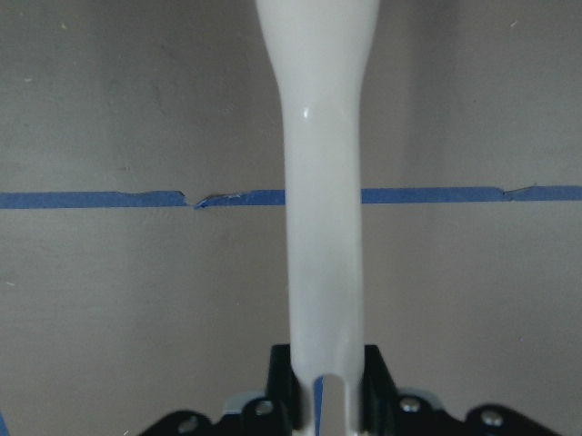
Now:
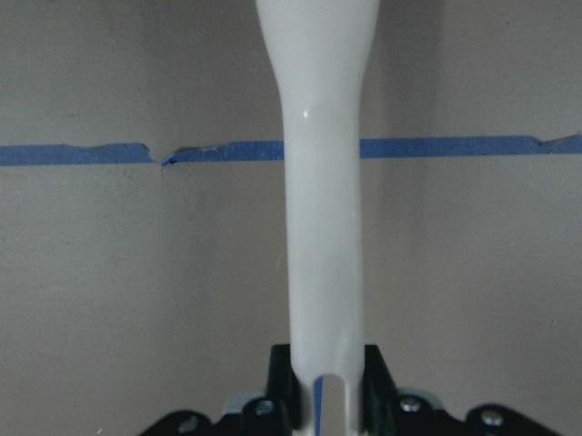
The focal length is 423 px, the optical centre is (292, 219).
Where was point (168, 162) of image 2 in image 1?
[200, 206]
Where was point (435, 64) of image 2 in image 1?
[417, 131]
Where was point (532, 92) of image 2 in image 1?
[496, 153]
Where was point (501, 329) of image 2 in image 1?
[476, 344]
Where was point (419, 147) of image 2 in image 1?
[405, 195]
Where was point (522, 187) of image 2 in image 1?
[490, 227]
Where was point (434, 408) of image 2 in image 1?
on the gripper
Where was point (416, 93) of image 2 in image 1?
[402, 153]
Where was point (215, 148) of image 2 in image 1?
[238, 195]
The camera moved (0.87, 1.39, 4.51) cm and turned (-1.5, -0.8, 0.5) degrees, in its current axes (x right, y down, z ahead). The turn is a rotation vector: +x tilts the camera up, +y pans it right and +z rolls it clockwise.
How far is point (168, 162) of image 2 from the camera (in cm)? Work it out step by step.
In image 1: (200, 206)
Lens distortion: small
Without the rotation = (200, 206) rotated by (1.5, 0.8, -0.5) degrees = (206, 196)
Disparity in x = 206 - 168 = 38 px
Pixels from centre = 206 - 292 = -86 px
Depth = (focal length * move right - pixels from centre * move ahead) / disparity = (423 * 0.87 - (-86) * 4.51) / 38 = (368.01 - (-387.86)) / 38 = 755.87 / 38 = 19.9 cm
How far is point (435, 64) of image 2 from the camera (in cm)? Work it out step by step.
In image 1: (417, 131)
Lens distortion: small
Without the rotation = (417, 131) rotated by (1.5, 0.8, -0.5) degrees = (423, 118)
Disparity in y = 118 - 64 = 54 px
Pixels from centre = 118 - 219 = -101 px
Depth = (focal length * move down - pixels from centre * move ahead) / disparity = (423 * 1.39 - (-101) * 4.51) / 54 = (587.97 - (-455.51)) / 54 = 1043.48 / 54 = 19.3 cm
